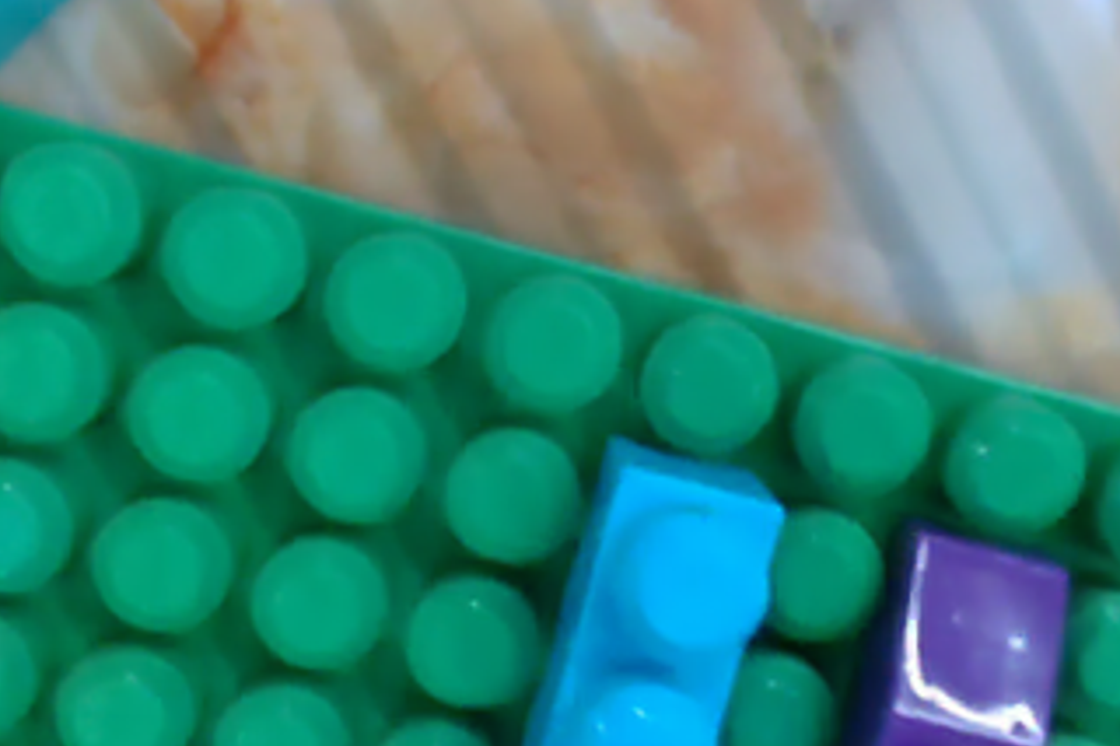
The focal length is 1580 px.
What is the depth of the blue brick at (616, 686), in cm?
29.1
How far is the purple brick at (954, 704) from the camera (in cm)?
29.6
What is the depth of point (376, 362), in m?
0.31
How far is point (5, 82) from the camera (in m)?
0.33
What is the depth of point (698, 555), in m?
0.28
